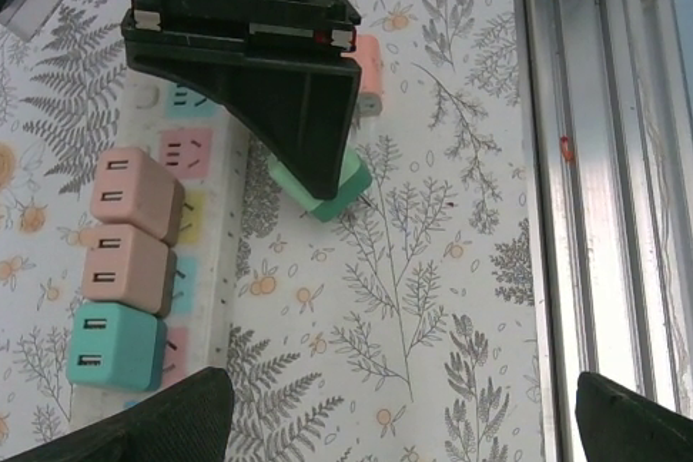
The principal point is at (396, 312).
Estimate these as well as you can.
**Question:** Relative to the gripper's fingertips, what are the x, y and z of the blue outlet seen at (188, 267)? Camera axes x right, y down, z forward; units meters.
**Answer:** -0.122, -0.045, 0.173

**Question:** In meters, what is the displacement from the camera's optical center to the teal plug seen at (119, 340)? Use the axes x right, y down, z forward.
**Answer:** -0.135, 0.014, 0.271

